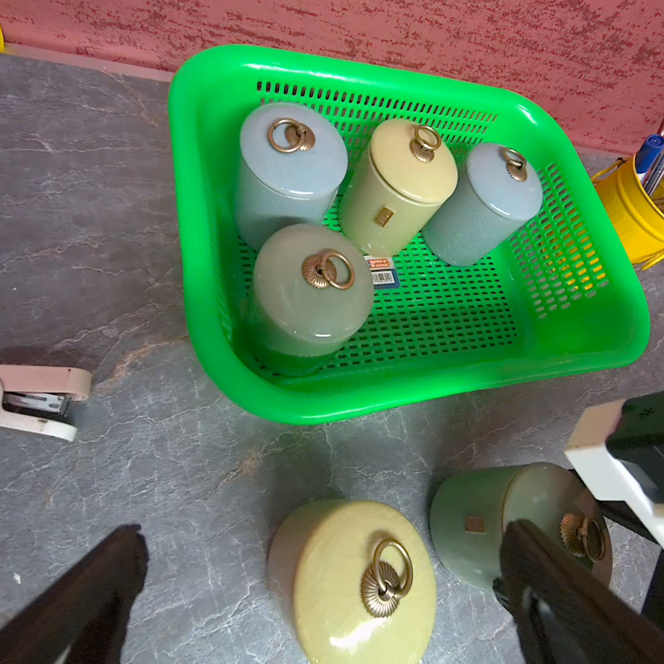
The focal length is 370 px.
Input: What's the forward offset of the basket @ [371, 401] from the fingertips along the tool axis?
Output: 4.3 inches
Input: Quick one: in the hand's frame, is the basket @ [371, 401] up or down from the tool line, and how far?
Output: Down 1.6 inches
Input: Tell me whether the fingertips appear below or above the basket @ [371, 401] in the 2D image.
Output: Below
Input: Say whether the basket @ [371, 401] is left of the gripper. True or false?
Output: False
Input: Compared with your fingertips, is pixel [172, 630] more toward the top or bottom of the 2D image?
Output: Bottom
